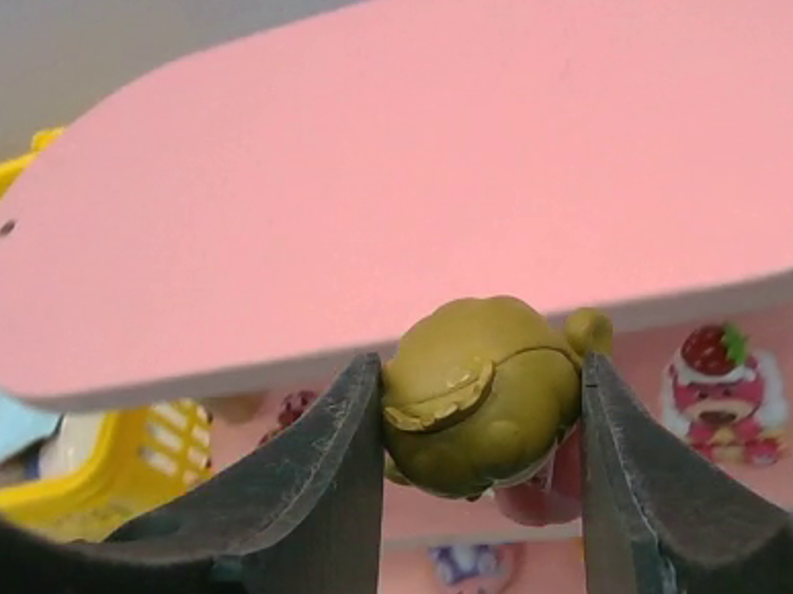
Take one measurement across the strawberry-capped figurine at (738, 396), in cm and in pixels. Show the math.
Real span ≈ 5.0 cm
Edges: (662, 396), (785, 396)
Apparent span = 785 - 662 = 123 px
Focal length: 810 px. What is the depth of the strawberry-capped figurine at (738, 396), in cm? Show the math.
Distance from the camera = focal length · real span / apparent span = 810 · 5.0 / 123 = 32.9 cm
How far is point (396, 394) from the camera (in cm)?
13.2
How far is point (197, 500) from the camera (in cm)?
8.4
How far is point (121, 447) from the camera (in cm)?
42.8
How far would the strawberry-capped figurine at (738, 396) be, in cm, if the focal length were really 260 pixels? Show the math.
Distance from the camera = focal length · real span / apparent span = 260 · 5.0 / 123 = 10.6 cm
